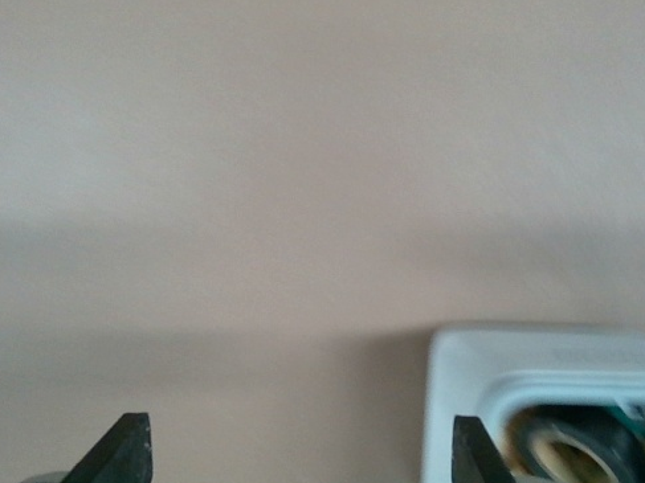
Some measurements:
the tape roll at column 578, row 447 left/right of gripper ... Right
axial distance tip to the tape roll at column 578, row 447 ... 53 mm
